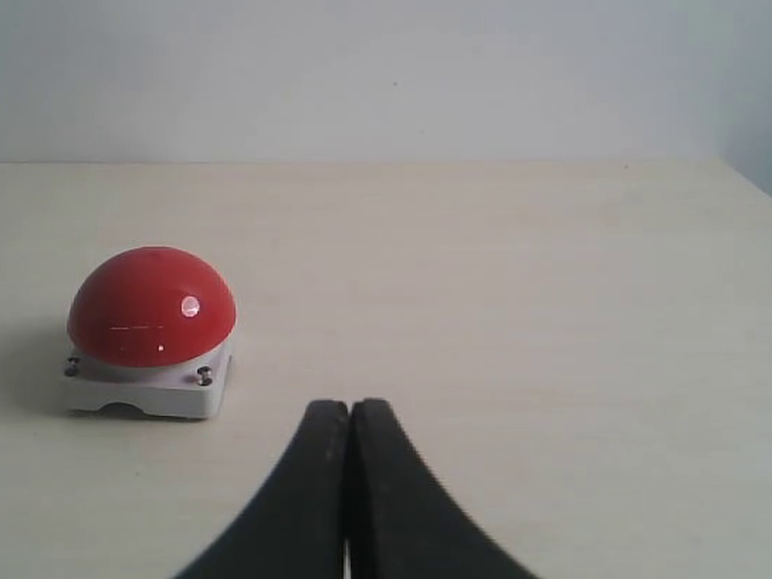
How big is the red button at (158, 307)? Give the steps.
Physical span: about 8.5 cm
Endpoints: (71, 307), (234, 307)
Span in the image = 234 - 71 = 163 px
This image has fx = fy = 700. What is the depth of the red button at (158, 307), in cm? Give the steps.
Depth = focal length * physical span / span in the image = 700 * 8.5 / 163 = 36.5 cm
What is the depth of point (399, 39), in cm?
62.9
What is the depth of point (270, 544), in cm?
7.4
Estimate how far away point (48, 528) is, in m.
0.337
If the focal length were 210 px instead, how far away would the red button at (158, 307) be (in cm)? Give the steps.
Depth = focal length * physical span / span in the image = 210 * 8.5 / 163 = 11.0 cm
